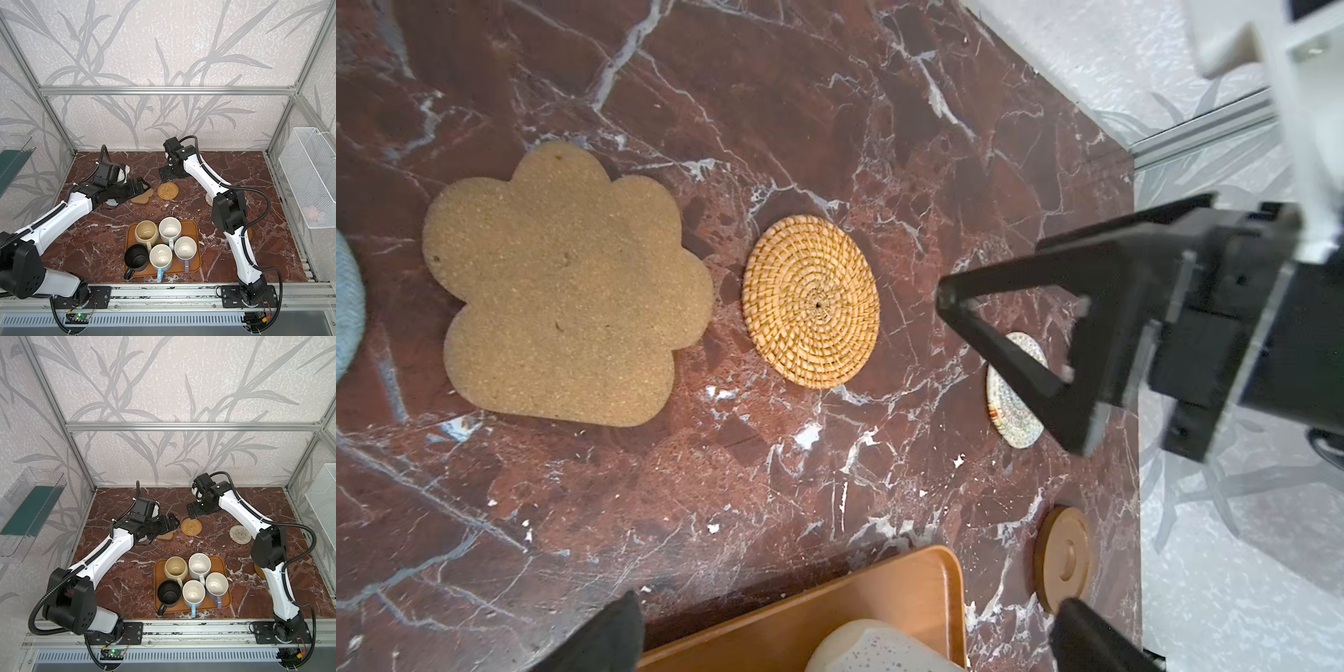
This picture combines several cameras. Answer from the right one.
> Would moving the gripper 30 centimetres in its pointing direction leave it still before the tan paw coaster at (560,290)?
No
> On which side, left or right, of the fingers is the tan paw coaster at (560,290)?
Left
